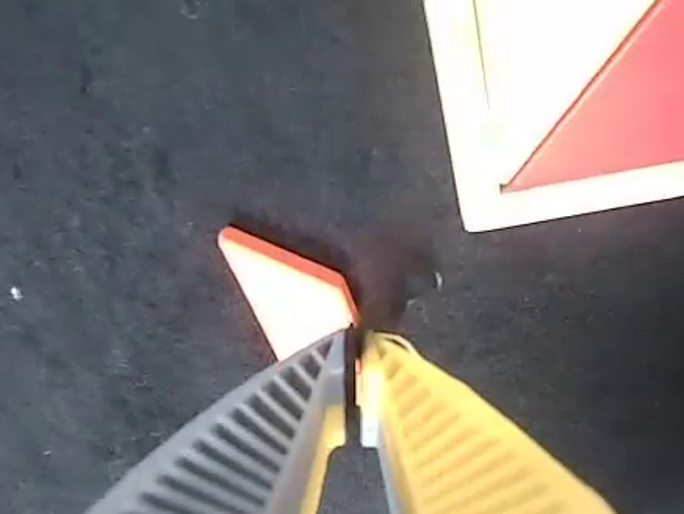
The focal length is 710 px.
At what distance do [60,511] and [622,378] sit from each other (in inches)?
7.44

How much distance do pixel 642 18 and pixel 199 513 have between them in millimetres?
136

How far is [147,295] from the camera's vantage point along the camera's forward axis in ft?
0.66

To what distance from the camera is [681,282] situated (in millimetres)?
193

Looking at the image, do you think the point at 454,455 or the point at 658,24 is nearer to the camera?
the point at 454,455

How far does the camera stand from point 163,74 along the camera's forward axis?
168 millimetres

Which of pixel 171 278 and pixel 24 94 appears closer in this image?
pixel 24 94

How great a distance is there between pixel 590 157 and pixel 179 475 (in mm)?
124

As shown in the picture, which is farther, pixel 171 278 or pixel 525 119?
pixel 171 278

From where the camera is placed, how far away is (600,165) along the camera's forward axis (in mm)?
171

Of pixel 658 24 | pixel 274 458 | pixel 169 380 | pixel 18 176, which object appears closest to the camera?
pixel 274 458

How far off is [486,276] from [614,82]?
2.41 inches

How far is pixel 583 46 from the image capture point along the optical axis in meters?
0.16

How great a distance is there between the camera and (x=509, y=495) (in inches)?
3.54

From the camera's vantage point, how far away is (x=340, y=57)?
164 millimetres

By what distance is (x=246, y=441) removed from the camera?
99 millimetres

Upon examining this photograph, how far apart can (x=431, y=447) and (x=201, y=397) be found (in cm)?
13.2

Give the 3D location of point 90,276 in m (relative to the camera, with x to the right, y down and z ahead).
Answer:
(-0.068, 0.005, 0.199)

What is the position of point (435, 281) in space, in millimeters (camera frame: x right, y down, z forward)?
(26, 7, 195)

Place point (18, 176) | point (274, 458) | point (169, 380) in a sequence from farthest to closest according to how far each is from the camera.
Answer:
1. point (169, 380)
2. point (18, 176)
3. point (274, 458)

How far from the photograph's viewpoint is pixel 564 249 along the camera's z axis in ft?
0.62

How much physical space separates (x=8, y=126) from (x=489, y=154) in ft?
0.38

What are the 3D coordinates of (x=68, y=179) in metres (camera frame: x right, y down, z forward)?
(-0.068, -0.020, 0.184)
